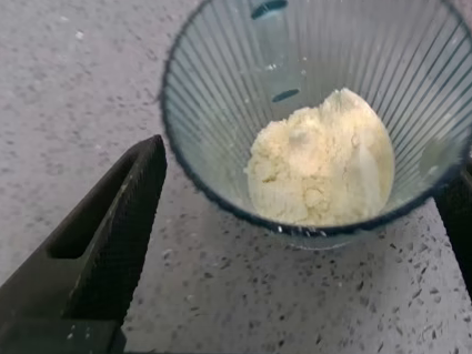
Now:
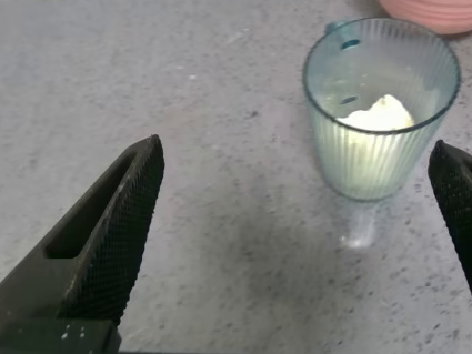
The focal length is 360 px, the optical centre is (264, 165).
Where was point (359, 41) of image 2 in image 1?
[287, 3]
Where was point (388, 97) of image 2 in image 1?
[344, 92]
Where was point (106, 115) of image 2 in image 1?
out of view
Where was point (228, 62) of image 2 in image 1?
[132, 15]
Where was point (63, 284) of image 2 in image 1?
on the gripper
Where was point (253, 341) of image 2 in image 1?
out of view
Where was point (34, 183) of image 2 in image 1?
out of view
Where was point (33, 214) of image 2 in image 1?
out of view
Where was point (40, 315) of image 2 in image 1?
on the gripper
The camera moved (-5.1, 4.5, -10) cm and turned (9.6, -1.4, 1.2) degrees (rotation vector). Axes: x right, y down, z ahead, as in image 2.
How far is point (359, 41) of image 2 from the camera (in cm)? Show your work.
Same point in image 1: (287, 3)
Lens distortion: small
Without the rotation = (287, 3) rotated by (-9.6, 1.4, -1.2) degrees = (292, 70)
Shift in x = 292 - 359 = -67 px
Pixels from centre = 292 - 264 = 28 px
Depth = (focal length · move right - pixels from centre · move ahead) / shift = (360 · (-5.1) - 28 · (-10)) / (-67) = (-1836 - (-280)) / (-67) = -1556 / (-67) = 23.2 cm
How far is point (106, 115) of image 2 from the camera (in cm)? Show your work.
Same point in image 1: out of view, so can't triangulate
Depth ≈ 36.0 cm
